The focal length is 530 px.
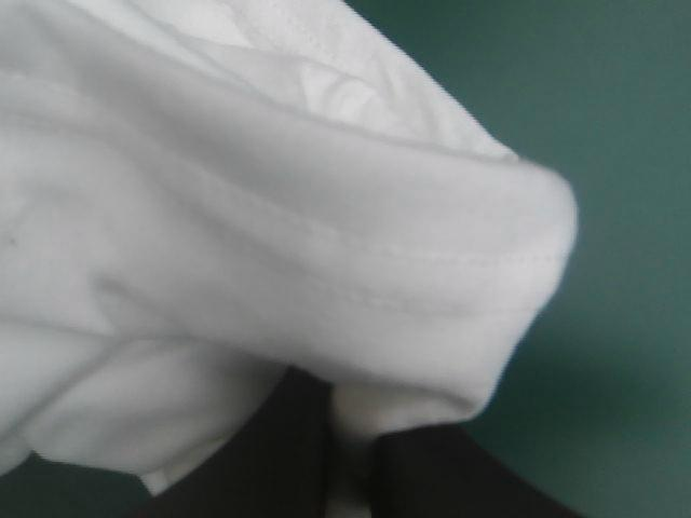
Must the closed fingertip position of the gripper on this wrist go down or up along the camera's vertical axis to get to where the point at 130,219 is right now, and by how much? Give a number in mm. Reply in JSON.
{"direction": "up", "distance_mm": 35}

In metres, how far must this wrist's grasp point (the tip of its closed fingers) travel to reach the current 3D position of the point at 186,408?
0.038

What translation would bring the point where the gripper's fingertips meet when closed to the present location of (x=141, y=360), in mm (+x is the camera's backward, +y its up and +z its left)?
(0, 3, 47)

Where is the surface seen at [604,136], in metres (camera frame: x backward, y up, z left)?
(-0.120, 0.022, -0.058)

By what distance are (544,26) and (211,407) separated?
4.54 inches

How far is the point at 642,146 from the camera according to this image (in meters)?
0.119

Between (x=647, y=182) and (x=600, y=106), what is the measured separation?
0.020 metres

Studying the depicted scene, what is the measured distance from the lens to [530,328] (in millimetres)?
127

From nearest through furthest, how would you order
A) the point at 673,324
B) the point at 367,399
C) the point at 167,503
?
the point at 167,503, the point at 367,399, the point at 673,324

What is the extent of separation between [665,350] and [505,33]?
0.079 metres

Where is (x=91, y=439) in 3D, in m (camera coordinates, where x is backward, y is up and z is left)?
(-0.126, -0.048, 0.059)

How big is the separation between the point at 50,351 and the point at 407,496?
0.093 m

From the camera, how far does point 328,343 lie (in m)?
0.103

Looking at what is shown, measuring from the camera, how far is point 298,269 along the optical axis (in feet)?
0.344

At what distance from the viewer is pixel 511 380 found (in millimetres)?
128

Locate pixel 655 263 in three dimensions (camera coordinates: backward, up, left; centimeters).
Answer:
(-11.9, -0.7, -6.9)

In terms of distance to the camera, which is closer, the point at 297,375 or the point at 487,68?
the point at 297,375

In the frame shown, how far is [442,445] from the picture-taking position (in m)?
0.077

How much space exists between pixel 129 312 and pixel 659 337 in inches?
4.62

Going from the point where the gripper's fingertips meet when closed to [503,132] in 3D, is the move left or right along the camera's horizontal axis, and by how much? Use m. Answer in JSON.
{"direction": "right", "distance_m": 0.036}

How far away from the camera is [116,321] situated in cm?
11.9

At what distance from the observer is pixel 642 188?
119 millimetres

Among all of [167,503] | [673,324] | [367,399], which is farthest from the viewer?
[673,324]

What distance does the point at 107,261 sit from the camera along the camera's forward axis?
0.117 meters

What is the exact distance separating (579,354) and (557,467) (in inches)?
1.05

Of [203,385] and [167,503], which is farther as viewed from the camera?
[203,385]
